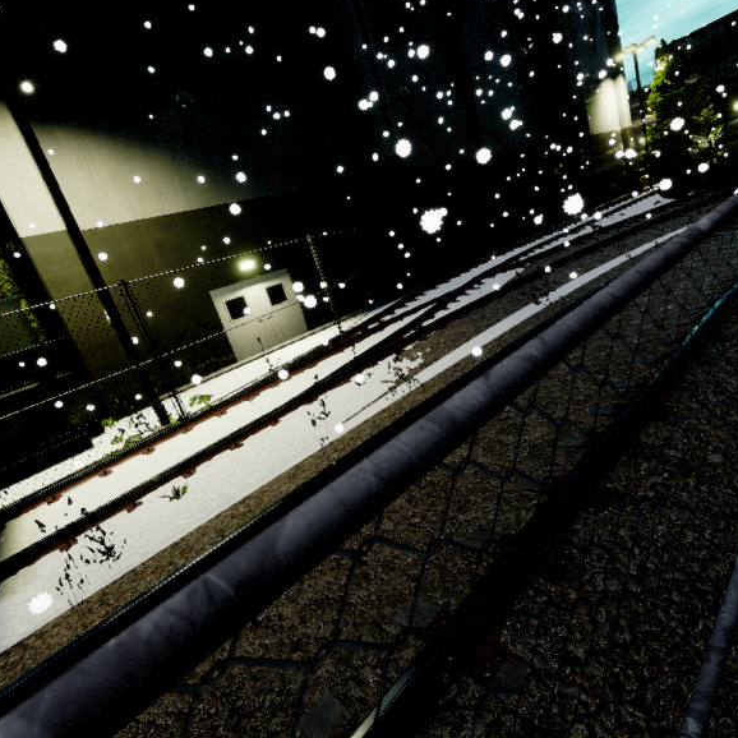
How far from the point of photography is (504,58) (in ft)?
19.0

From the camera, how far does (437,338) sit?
8.48 meters

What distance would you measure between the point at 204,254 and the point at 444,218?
12.0 meters

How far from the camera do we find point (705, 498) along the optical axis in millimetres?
2739

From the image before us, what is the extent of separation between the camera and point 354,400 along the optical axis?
6608 millimetres

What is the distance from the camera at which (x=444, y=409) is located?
39 centimetres

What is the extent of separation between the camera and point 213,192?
42.8 feet

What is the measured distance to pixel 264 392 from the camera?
27.8ft

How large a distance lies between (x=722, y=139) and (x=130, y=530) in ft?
146

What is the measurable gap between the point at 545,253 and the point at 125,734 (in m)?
15.6

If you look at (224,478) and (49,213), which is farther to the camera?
(49,213)

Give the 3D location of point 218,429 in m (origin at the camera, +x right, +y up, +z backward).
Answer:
(-2.62, -1.05, -7.11)

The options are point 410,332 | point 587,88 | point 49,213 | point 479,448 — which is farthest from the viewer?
point 587,88

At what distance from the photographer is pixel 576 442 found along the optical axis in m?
3.64

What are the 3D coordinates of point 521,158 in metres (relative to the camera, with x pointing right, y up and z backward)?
(9.02, 12.42, -24.00)

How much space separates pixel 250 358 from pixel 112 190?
6.17 meters

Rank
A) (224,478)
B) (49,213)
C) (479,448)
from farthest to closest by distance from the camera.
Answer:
(49,213)
(224,478)
(479,448)

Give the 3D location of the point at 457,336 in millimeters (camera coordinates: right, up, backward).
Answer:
(1818, 670, -8386)

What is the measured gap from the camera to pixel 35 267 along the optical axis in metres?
9.99

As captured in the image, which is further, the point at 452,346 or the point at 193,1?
the point at 193,1

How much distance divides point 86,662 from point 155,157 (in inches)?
582

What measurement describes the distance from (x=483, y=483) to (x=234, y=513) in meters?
2.67

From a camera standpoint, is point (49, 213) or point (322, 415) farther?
point (49, 213)
